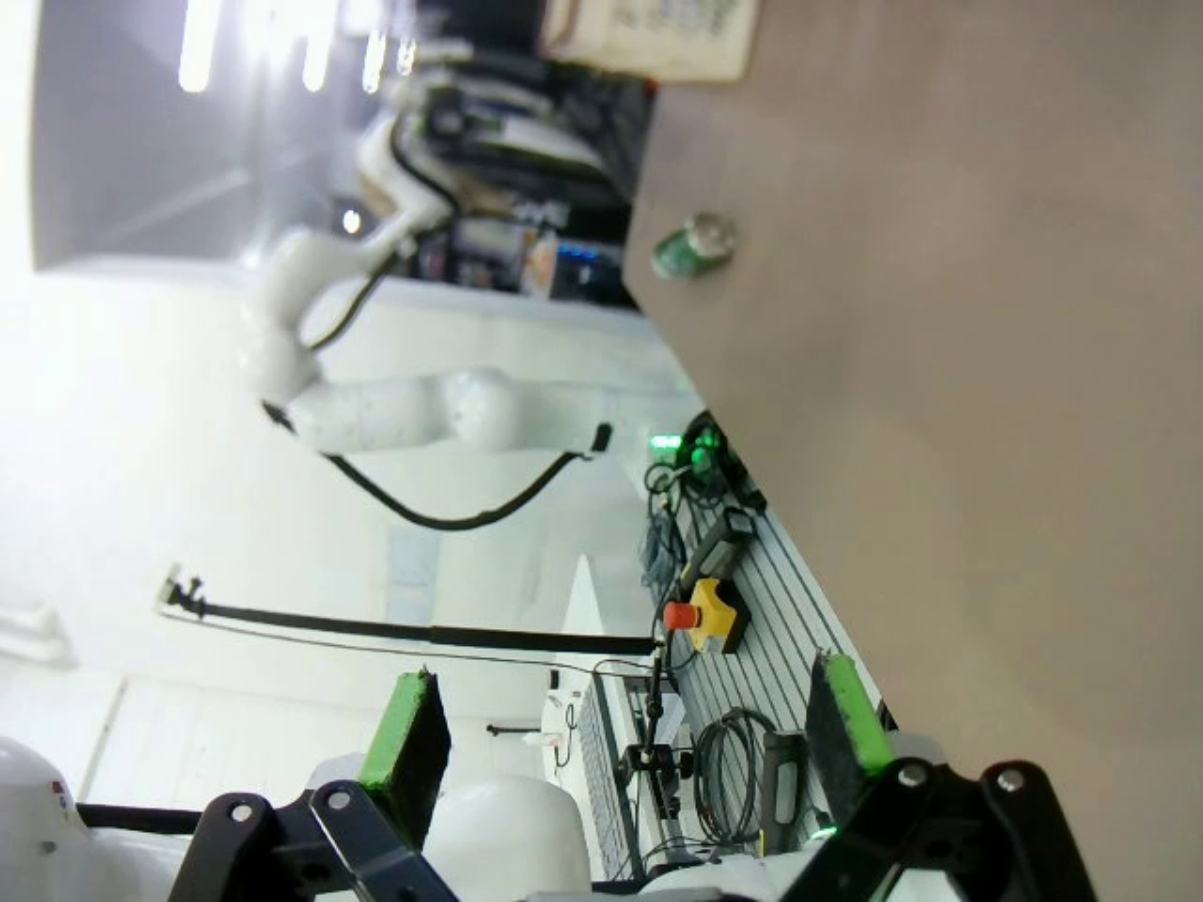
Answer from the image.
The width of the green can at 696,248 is 5.6 centimetres.
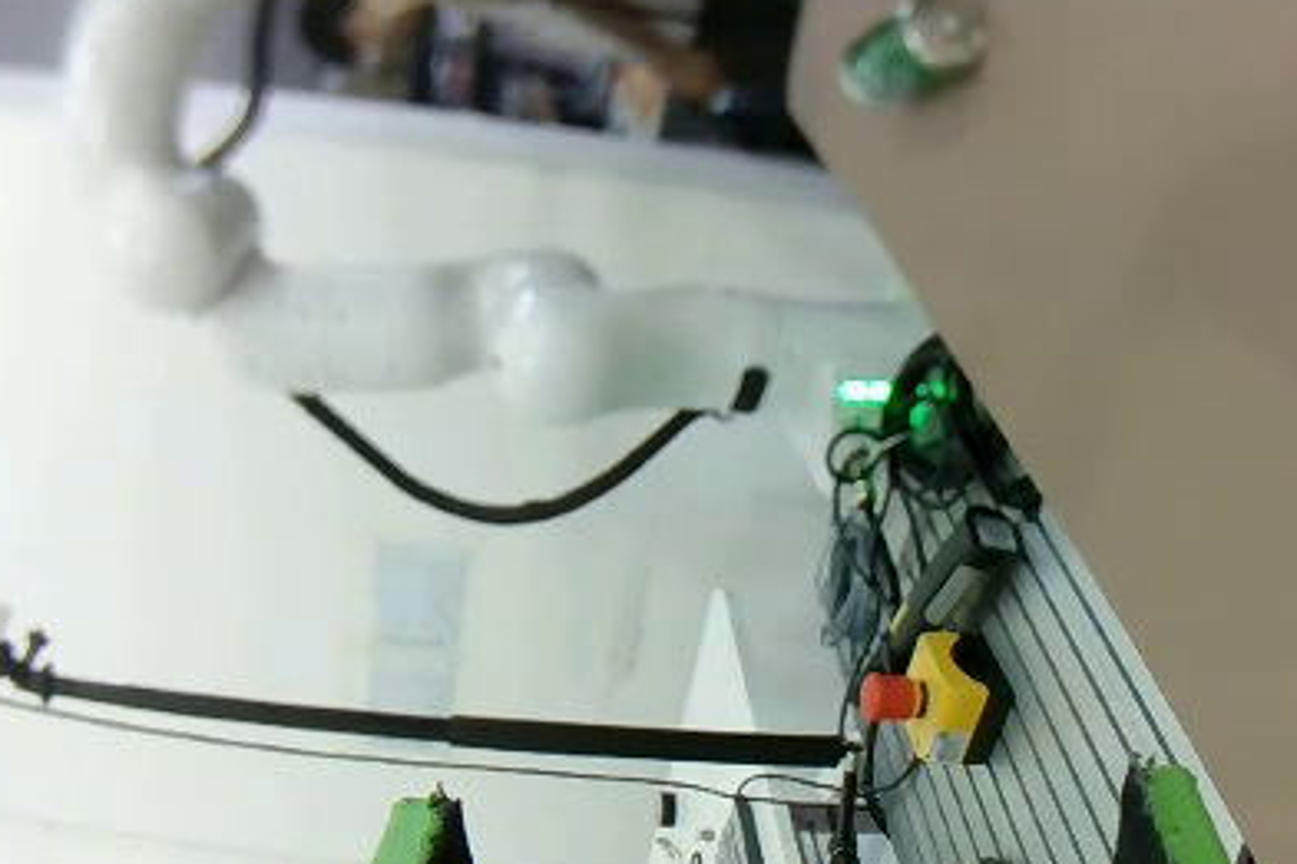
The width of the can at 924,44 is 5.5 centimetres.
